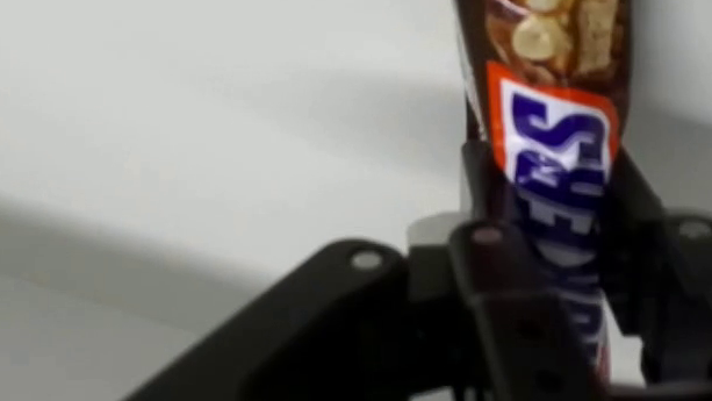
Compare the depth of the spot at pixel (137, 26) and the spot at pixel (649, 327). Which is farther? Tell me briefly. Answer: It's the spot at pixel (137, 26).
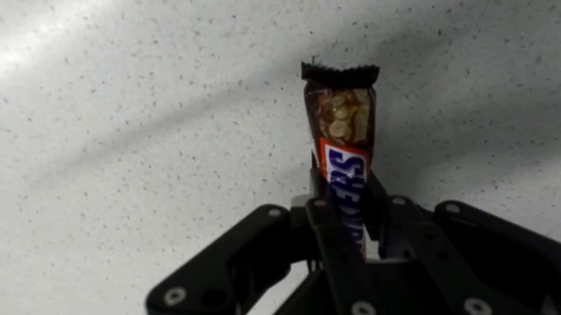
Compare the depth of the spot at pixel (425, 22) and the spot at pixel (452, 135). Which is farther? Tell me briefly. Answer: It's the spot at pixel (452, 135).
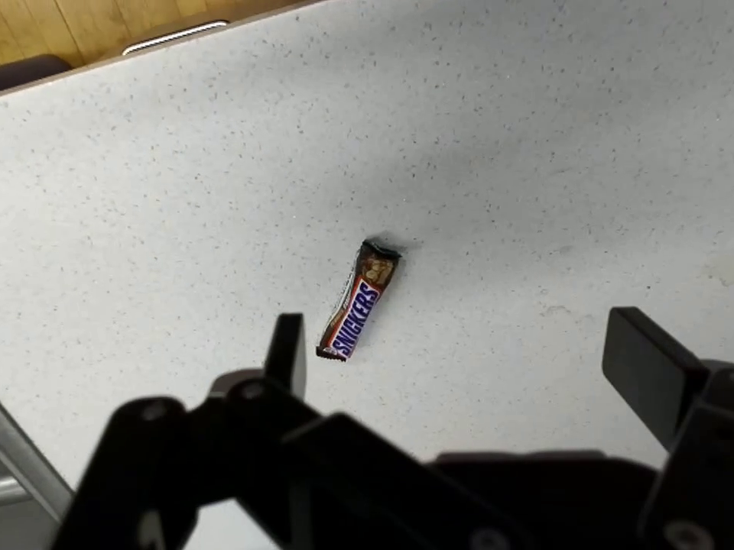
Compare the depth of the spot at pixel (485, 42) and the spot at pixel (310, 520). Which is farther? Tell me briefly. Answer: It's the spot at pixel (485, 42).
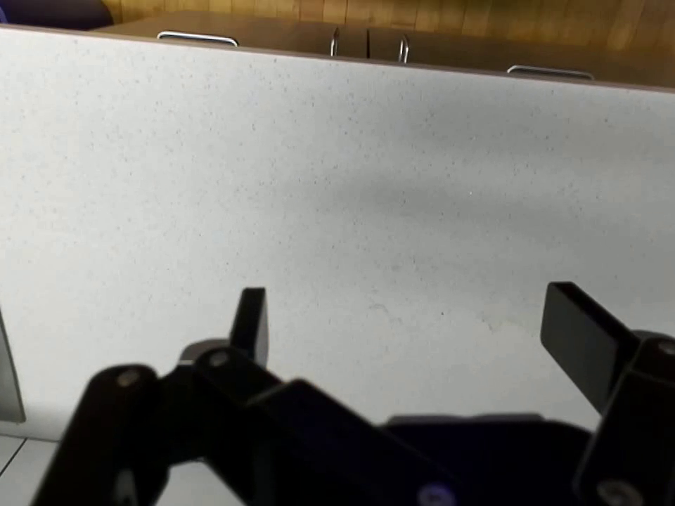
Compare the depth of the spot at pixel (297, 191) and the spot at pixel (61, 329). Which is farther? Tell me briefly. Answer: It's the spot at pixel (61, 329).
